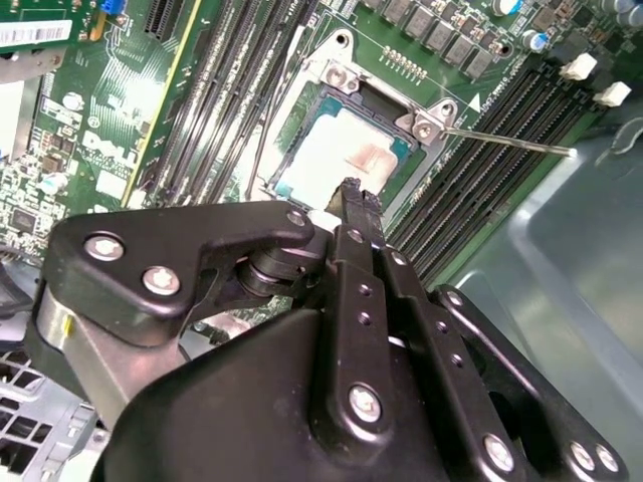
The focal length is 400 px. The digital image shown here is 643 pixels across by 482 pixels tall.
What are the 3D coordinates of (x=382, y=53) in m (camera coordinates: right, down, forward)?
(0.026, -0.079, 0.168)

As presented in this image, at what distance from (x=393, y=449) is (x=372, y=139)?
14.0cm

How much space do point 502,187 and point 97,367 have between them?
0.19 meters

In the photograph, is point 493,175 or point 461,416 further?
point 493,175

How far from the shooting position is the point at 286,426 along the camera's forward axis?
6.0 cm

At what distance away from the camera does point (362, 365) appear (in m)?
0.07

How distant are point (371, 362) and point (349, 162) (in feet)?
0.42

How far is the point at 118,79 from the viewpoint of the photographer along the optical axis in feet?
0.57

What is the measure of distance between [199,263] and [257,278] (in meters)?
0.03

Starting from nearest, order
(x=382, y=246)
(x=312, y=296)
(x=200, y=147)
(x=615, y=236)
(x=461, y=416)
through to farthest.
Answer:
(x=461, y=416) → (x=312, y=296) → (x=382, y=246) → (x=615, y=236) → (x=200, y=147)

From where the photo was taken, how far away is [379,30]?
164mm

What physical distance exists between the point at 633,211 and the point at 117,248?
17.5 centimetres

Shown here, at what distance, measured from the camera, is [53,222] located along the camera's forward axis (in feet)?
0.70

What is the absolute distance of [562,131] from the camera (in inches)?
7.14

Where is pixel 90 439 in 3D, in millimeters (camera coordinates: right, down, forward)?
(-109, 95, 187)

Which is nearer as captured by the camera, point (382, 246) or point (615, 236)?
point (382, 246)

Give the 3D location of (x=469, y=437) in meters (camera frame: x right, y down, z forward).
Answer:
(0.025, 0.033, 0.065)

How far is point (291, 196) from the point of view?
19.6cm

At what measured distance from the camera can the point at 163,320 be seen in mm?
66

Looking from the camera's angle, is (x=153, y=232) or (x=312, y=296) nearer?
(x=153, y=232)

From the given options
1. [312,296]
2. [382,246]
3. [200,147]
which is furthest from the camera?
[200,147]

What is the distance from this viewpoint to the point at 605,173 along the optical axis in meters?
0.17

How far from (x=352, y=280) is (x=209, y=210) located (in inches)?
1.50
